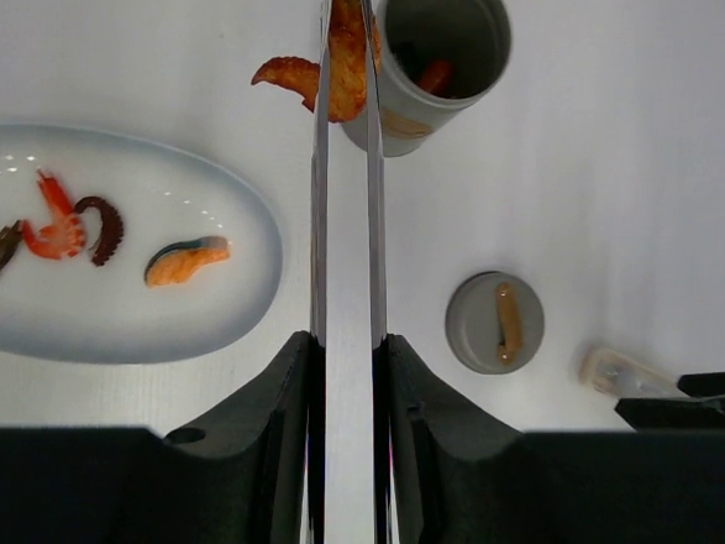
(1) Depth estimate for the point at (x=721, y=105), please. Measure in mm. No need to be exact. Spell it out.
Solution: Six hundred four millimetres.
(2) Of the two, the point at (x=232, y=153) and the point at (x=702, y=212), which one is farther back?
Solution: The point at (x=702, y=212).
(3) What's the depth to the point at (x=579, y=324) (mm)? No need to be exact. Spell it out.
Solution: Five hundred forty-five millimetres.
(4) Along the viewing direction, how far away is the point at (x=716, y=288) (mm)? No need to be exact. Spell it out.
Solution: Five hundred ninety-five millimetres.
